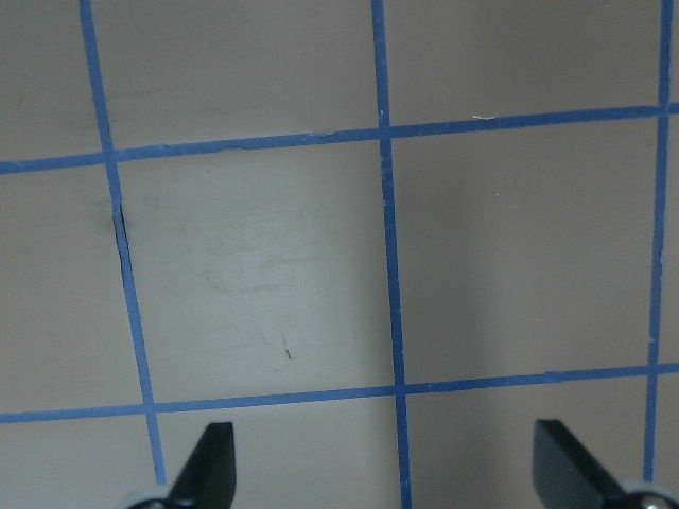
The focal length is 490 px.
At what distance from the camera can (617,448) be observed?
48.0 centimetres

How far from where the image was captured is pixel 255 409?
472 millimetres

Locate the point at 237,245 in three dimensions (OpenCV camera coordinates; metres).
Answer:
(-0.097, -0.007, 0.443)

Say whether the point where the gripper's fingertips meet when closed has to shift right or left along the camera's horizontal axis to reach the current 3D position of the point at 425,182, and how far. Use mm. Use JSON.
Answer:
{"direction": "right", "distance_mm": 60}

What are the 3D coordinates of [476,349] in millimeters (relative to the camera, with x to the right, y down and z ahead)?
(125, 90, 461)

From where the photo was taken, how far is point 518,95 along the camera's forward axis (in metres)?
0.419

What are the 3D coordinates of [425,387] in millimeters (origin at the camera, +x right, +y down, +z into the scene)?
(78, 128, 468)

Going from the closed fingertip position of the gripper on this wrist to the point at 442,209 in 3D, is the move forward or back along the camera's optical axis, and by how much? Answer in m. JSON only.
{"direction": "forward", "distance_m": 0.276}

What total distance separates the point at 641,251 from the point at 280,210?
1.077ft

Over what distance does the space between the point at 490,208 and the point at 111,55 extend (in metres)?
0.350

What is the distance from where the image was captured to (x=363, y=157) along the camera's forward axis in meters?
0.428

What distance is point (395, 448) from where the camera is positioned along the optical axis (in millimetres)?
480

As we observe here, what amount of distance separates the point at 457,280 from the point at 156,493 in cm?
36.4

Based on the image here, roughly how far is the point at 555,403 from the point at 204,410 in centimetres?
33.8

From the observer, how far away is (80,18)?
0.407m

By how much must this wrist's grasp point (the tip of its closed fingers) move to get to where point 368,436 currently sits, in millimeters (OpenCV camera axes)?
(12, 120, 317)

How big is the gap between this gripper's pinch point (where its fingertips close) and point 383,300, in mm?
293

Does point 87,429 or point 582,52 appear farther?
point 87,429

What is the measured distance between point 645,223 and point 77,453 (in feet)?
1.898

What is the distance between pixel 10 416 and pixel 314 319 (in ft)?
1.024

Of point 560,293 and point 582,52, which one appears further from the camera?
point 560,293

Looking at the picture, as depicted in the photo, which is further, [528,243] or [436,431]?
[436,431]

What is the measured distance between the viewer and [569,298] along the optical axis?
1.483 feet

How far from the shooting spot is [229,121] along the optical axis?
0.422 meters

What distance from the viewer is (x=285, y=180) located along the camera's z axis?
0.432 m
